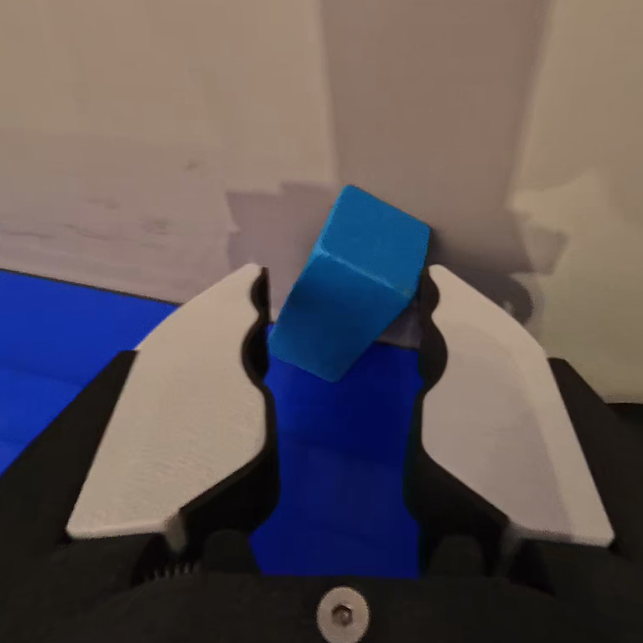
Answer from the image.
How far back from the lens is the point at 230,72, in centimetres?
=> Along the camera's viewing axis, the point at 230,72 is 11.7 centimetres out.
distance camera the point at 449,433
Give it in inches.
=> The z-distance from the camera to the point at 449,433 is 3.0 inches.
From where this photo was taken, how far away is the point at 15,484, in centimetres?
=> The distance between the lens and the point at 15,484 is 7.0 centimetres.
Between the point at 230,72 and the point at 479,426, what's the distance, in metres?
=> The actual distance between the point at 230,72 and the point at 479,426 is close to 0.106 metres.
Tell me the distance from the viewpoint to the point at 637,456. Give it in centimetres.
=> The distance from the camera to the point at 637,456 is 7.1 centimetres.
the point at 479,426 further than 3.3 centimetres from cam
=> yes
